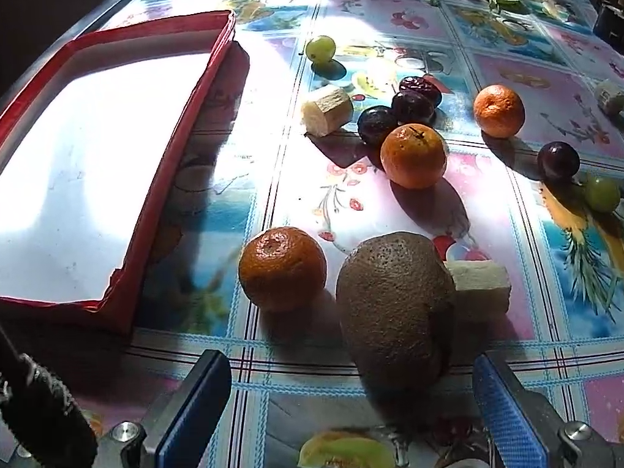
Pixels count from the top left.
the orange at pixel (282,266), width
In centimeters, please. 4 centimeters
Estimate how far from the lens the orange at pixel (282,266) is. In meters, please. 0.14 meters
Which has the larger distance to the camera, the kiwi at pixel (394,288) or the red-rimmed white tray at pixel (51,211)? The red-rimmed white tray
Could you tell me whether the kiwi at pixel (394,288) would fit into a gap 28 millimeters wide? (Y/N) N
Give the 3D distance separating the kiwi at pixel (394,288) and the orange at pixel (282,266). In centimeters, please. 5 centimeters
